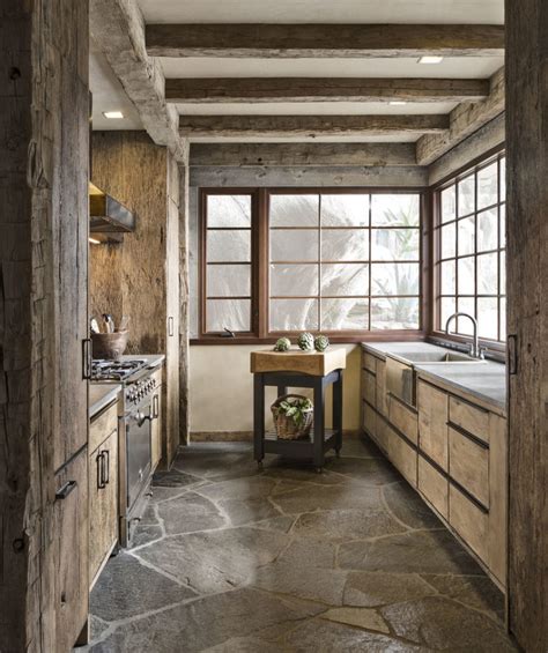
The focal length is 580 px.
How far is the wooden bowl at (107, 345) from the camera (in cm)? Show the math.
Edge pixels: (91, 345), (126, 345)
Physical size ≈ 22.7 cm
Size in pixels = 126 - 91 = 35 px
Distance = focal length × physical size / size in pixels = 580 × 22.7 / 35 = 376.2 cm
